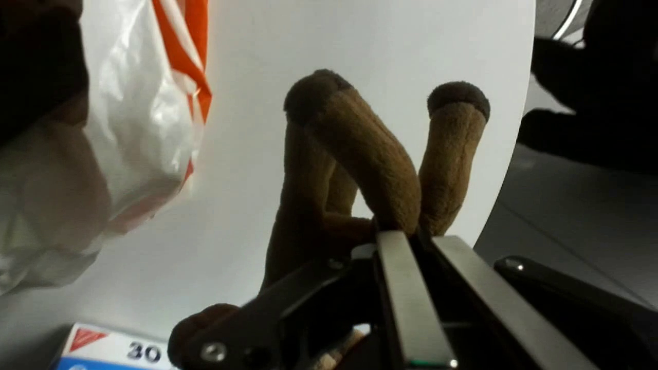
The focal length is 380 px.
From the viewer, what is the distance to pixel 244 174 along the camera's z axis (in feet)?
1.182

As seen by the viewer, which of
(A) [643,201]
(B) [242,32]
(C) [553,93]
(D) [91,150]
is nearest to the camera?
(D) [91,150]

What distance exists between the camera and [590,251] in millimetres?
814

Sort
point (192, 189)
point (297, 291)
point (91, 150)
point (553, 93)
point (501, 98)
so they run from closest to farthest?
1. point (297, 291)
2. point (91, 150)
3. point (192, 189)
4. point (501, 98)
5. point (553, 93)

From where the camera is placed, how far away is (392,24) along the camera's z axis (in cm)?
33.8

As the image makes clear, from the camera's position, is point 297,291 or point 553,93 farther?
point 553,93

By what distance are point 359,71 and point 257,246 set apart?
0.205 metres

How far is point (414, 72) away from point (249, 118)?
16.2cm

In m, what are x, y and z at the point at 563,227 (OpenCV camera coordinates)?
(0.540, 0.094, 0.878)

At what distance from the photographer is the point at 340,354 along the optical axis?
12.0cm

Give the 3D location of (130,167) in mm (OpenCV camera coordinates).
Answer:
(-114, -11, 214)

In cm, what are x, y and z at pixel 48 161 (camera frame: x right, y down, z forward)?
(-19.8, -1.8, 26.5)

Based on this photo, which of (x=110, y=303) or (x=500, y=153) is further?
(x=500, y=153)

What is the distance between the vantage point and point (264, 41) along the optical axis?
1.035 ft

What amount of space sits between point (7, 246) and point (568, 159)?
0.991 metres

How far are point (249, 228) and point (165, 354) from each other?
6.32 inches

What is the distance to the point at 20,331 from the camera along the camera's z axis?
362 millimetres

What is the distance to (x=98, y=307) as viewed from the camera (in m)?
0.374

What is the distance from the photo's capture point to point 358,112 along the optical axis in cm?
12.6

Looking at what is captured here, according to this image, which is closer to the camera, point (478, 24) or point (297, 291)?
point (297, 291)

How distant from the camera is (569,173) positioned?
925mm

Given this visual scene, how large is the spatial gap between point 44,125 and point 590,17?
0.972m

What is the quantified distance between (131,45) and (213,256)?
0.233 meters
